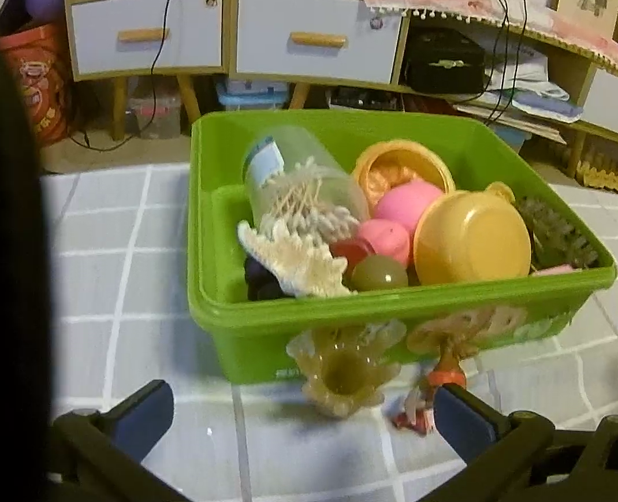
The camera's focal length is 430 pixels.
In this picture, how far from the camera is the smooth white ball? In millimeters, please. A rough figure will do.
I don't see a smooth white ball.
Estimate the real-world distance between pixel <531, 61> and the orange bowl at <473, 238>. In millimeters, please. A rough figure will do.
Straight line: 1011 millimeters.
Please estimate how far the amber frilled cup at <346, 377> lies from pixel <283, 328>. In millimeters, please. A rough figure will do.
I'd say 39 millimeters.
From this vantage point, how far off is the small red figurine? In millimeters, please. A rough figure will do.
Roughly 199 millimeters.
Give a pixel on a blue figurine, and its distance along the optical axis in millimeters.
I'd need a view that shows the blue figurine, and this one doesn't.
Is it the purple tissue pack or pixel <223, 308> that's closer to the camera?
The camera can't see the purple tissue pack from here.
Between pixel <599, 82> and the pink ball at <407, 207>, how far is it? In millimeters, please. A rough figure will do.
1058 millimeters
